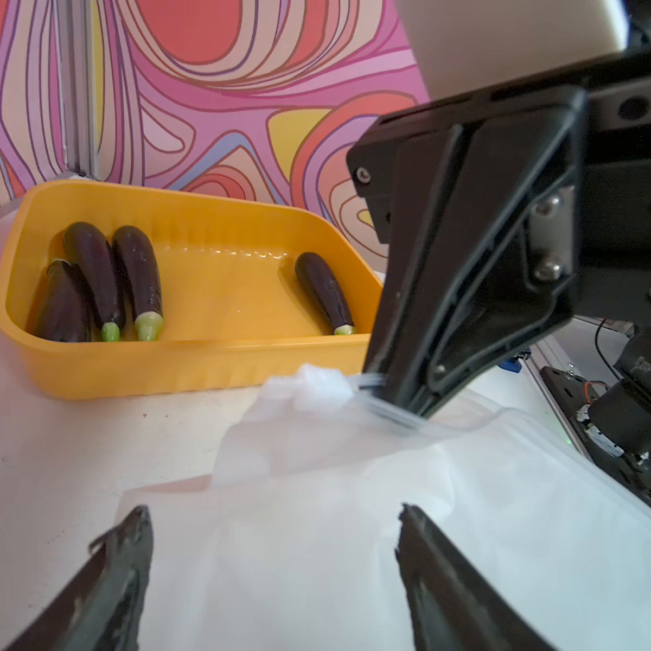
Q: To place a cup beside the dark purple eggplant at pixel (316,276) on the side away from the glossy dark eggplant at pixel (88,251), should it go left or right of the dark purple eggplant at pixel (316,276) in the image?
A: right
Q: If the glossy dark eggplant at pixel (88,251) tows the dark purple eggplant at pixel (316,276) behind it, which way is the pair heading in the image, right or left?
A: left
